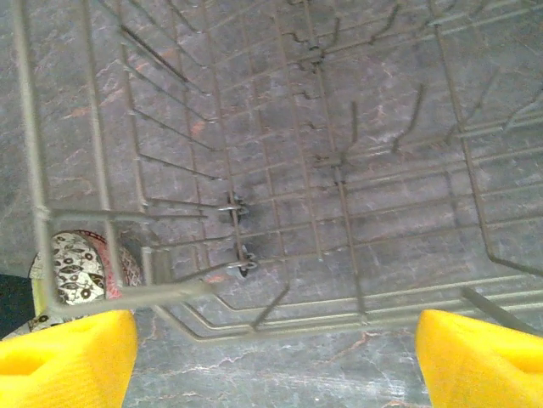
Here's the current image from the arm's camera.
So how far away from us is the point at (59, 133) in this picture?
about 416 mm
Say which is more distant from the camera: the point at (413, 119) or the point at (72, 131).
the point at (72, 131)
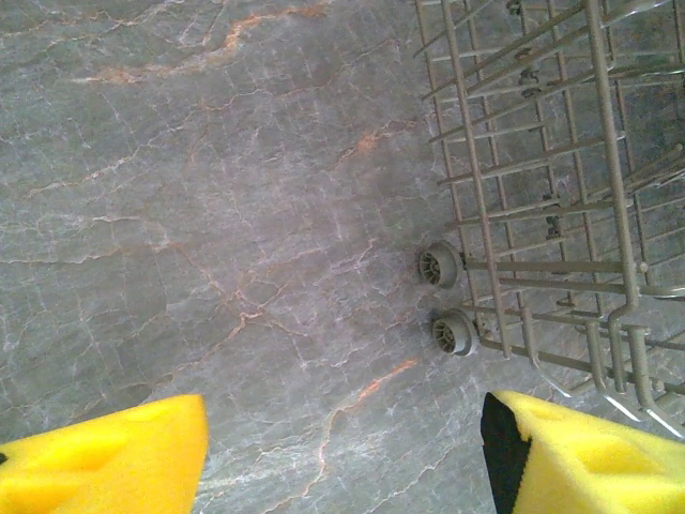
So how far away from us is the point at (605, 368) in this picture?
about 205 mm
